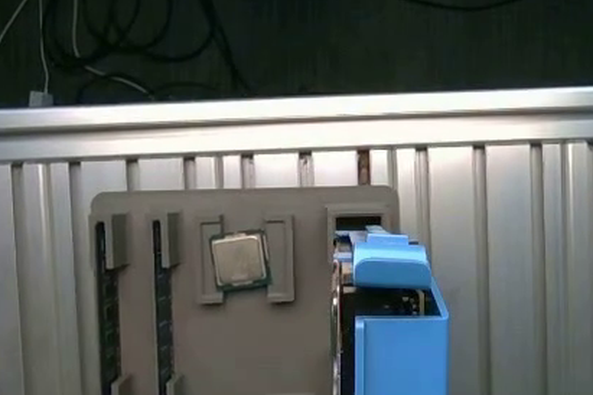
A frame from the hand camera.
Turn this photo 90° to the right: does the silver chip seen at (237, 261) end up below or above the disk? Answer in JSON. Answer: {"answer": "above"}
To give the disk more sideways clearance from the silver chip seen at (237, 261), which way should the disk be slid in the image, left or right? Answer in JSON. Answer: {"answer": "right"}
If the disk and the silver chip seen at (237, 261) swapped places, would the disk end up farther from the camera than it is now? Answer in JSON. Answer: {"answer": "yes"}
